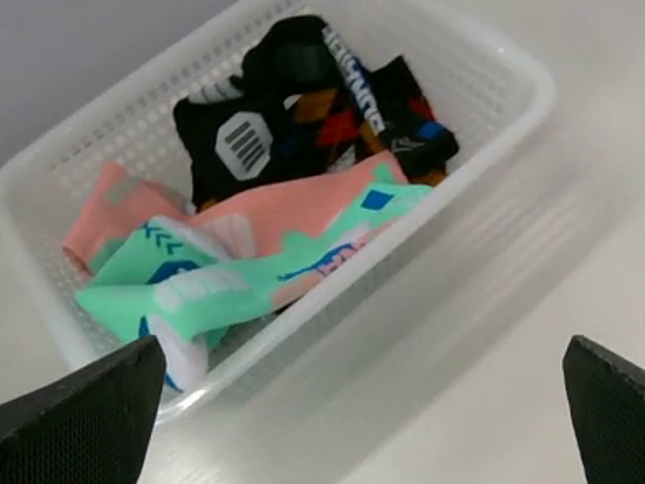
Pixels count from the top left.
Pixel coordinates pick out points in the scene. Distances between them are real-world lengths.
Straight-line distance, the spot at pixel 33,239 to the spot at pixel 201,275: 15.4 cm.
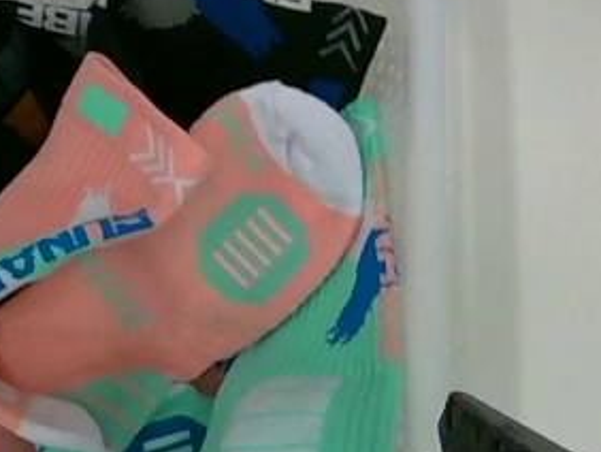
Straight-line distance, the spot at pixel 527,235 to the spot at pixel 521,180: 3.1 cm.
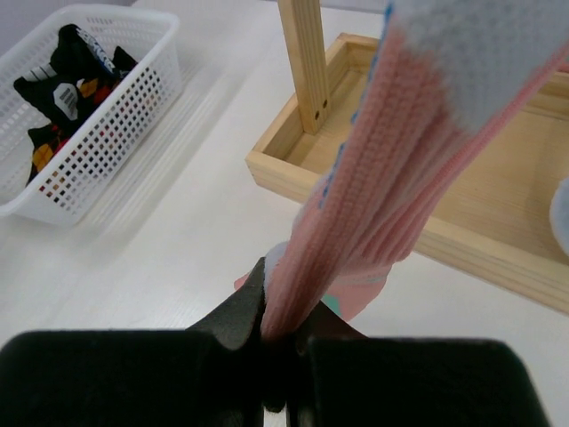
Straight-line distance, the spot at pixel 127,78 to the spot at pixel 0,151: 27.3 cm.
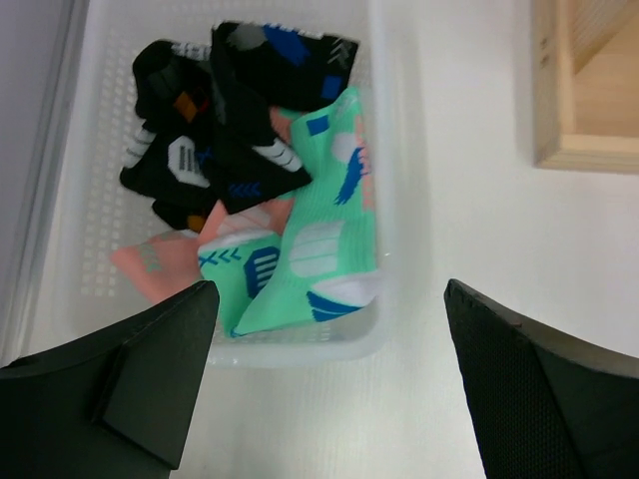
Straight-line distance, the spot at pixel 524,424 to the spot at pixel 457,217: 33.7 cm.
